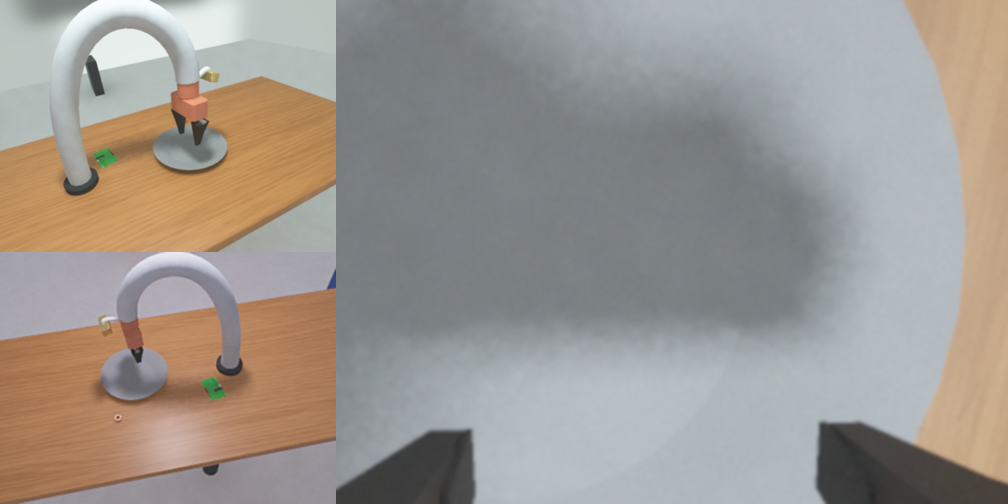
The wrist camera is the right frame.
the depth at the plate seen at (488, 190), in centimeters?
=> about 21.2 centimeters
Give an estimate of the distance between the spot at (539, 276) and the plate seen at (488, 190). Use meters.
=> about 0.026 meters
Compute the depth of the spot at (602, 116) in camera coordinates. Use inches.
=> about 8.3 inches
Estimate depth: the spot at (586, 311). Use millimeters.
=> about 221 millimeters
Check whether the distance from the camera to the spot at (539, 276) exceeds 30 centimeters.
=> no
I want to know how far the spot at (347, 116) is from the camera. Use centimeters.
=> about 20.5 centimeters
